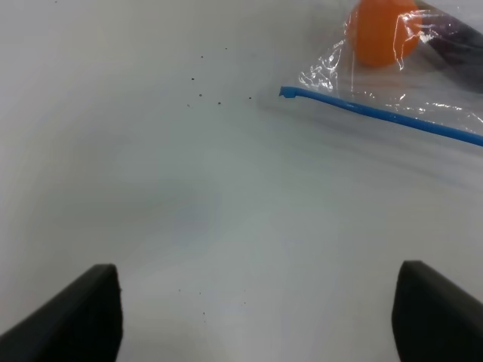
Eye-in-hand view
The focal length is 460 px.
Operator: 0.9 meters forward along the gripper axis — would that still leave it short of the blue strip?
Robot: no
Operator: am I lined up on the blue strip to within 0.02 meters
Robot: no
